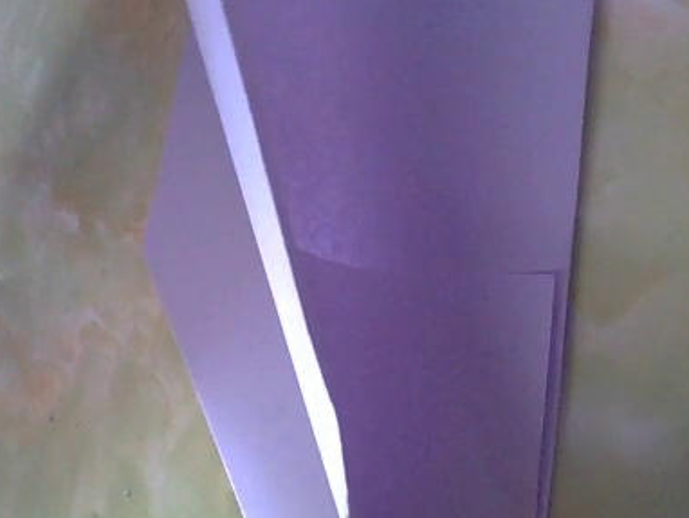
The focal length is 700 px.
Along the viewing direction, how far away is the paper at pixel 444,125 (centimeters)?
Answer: 10.4
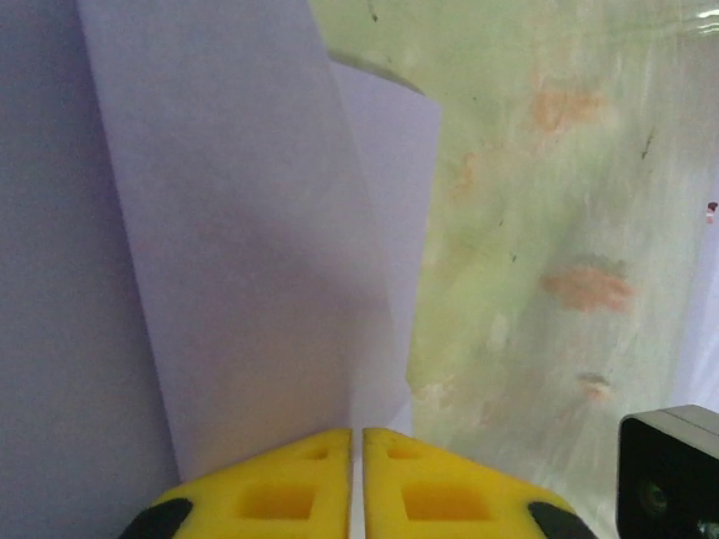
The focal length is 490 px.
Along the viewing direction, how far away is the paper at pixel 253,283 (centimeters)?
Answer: 7.5
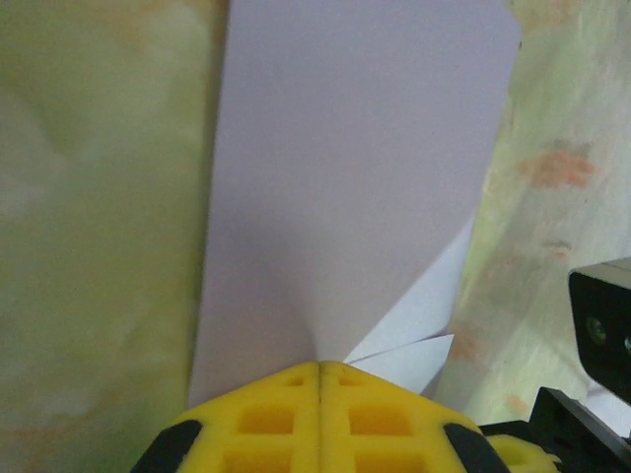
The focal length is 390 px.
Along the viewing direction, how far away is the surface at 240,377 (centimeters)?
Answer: 7.9
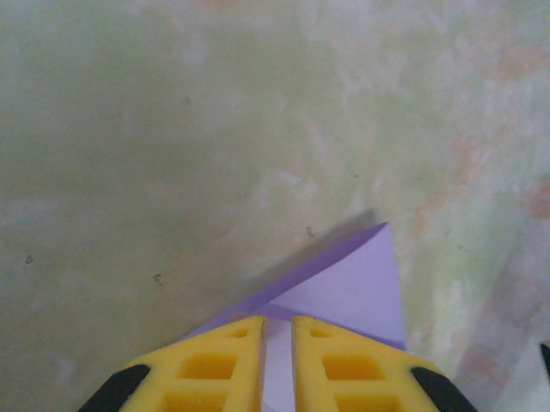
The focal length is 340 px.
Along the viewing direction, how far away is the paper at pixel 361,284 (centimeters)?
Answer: 13.1
